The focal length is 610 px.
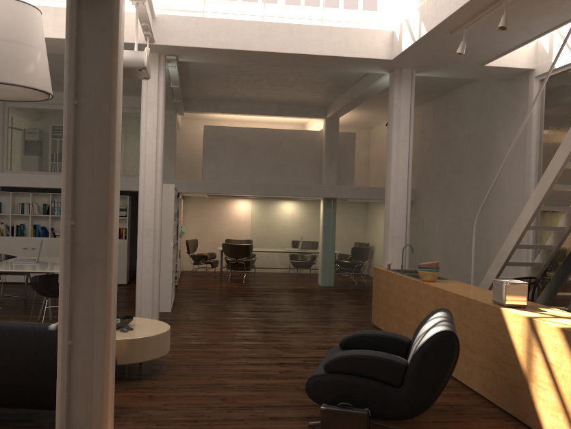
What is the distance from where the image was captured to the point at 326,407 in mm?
5857

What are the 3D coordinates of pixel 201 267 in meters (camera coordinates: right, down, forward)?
(-2.79, 1.76, 20.09)

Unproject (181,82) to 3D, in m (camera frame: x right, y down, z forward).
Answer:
(-2.59, -3.28, 15.13)

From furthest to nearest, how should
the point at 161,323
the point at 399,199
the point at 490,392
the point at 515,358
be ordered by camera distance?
the point at 399,199
the point at 161,323
the point at 490,392
the point at 515,358

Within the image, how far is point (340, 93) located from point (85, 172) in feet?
39.0

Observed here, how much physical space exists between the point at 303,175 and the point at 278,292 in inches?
157

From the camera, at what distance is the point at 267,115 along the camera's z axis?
58.5 ft

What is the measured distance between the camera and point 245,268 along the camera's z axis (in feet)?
60.7

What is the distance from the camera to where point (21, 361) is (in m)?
5.33

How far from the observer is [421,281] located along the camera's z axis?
9667 millimetres

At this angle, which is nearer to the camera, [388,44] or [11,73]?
[11,73]

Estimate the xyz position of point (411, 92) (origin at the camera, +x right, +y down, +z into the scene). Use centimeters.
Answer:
(241, -234, 1176)

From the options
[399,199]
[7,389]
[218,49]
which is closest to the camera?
[7,389]

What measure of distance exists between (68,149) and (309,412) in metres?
3.85

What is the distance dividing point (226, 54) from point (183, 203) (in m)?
11.0

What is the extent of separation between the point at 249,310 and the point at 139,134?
22.8 ft

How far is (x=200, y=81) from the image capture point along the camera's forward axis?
15.0 m

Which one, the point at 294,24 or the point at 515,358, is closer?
the point at 515,358

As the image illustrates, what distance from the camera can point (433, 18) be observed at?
9.08 m

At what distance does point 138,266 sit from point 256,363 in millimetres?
3482

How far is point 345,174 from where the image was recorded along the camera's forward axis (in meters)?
18.7

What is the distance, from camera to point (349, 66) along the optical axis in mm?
11587
